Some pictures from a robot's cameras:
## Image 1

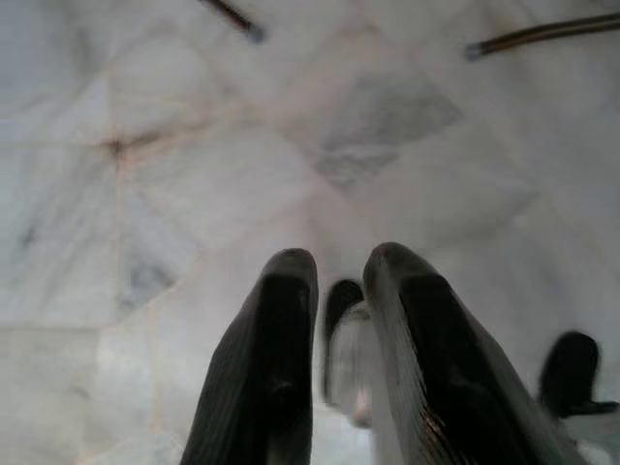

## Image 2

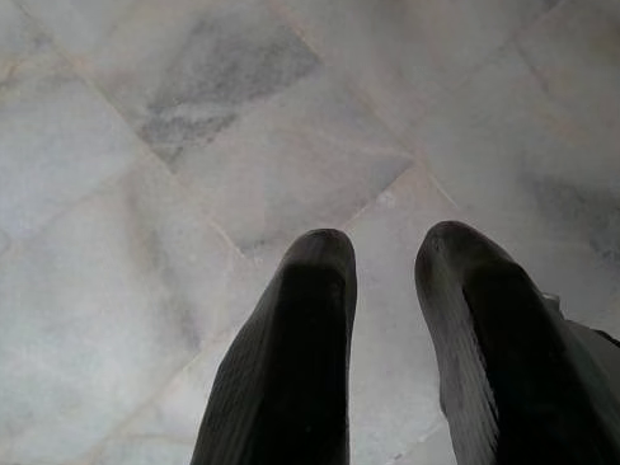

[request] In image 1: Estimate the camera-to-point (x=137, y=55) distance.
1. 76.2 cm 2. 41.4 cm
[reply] 1
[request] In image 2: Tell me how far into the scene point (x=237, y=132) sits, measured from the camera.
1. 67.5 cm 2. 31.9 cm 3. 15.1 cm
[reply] 1
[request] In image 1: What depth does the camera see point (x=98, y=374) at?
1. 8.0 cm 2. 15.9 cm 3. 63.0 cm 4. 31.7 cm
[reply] 3
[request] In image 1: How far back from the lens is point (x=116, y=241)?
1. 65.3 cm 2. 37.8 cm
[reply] 1
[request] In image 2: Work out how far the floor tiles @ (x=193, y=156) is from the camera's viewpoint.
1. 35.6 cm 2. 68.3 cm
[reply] 2
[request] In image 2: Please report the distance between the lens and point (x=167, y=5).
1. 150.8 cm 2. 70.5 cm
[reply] 2
